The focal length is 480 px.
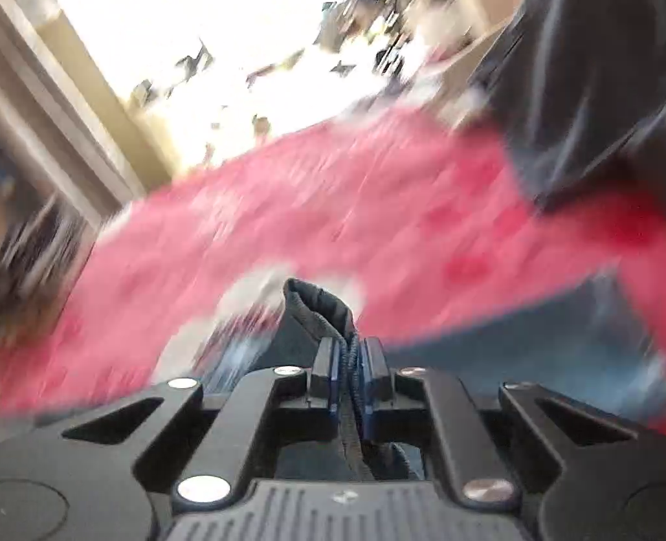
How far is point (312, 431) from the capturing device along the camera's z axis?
9.8cm

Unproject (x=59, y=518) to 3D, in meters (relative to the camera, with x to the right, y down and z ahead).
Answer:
(-0.036, 0.032, 0.049)

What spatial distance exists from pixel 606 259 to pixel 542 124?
0.18m

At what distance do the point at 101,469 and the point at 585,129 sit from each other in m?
0.51

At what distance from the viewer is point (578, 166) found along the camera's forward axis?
445mm

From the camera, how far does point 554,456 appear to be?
6.5 cm

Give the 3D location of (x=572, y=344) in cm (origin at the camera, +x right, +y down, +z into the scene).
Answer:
(18.6, 5.8, 34.1)

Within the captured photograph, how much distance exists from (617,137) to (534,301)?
20.4 centimetres

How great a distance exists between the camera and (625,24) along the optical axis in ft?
1.28

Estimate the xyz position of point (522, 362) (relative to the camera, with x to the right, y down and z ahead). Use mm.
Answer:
(147, 72, 351)

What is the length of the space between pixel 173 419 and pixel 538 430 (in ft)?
0.21

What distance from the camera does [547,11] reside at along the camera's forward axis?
478mm

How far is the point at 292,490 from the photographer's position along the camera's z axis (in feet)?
0.20

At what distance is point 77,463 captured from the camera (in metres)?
0.06

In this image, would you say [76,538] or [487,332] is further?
[487,332]

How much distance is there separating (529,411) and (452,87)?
2.394 feet

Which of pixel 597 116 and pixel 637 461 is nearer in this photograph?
pixel 637 461

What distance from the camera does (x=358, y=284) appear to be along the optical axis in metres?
0.55

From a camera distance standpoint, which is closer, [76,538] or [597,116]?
[76,538]

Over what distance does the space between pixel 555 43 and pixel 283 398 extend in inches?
20.74

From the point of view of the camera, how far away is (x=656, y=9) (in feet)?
1.19
